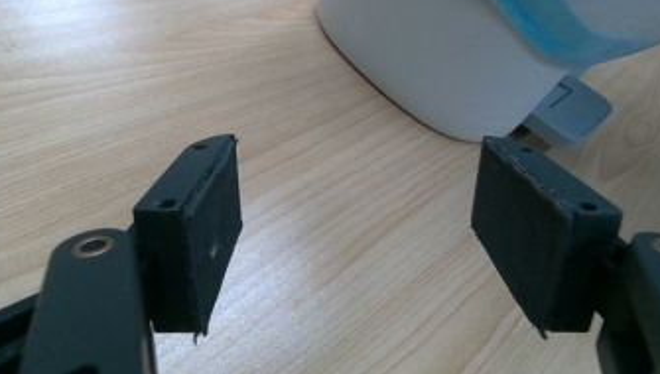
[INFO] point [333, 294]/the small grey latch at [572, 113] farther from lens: The small grey latch at [572, 113].
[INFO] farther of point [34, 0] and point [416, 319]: Point [34, 0].
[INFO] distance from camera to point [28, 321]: 6.7 centimetres.
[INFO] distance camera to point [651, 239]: 7.1 centimetres.
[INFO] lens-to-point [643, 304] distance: 6.3 centimetres.
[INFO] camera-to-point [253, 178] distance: 21.9 centimetres.
